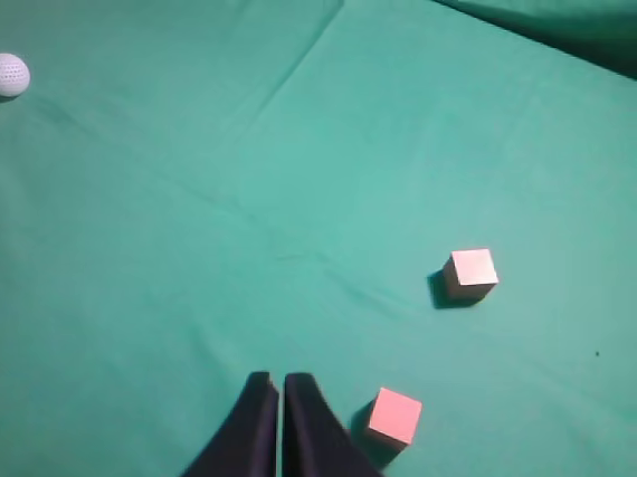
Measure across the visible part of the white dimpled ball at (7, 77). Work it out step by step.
Physical size ≈ 4.0 cm
Endpoints: (7, 54), (7, 96)
Apparent size = 96 − 54 = 42 px
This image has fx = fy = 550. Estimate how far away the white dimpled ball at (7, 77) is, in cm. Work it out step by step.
Depth = focal length × physical size / apparent size = 550 × 4.0 / 42 = 52.4 cm
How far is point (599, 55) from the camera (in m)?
0.612
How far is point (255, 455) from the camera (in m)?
0.080
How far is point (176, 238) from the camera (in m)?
0.485
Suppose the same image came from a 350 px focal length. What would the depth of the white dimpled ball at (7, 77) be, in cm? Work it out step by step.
Depth = focal length × physical size / apparent size = 350 × 4.0 / 42 = 33.3 cm
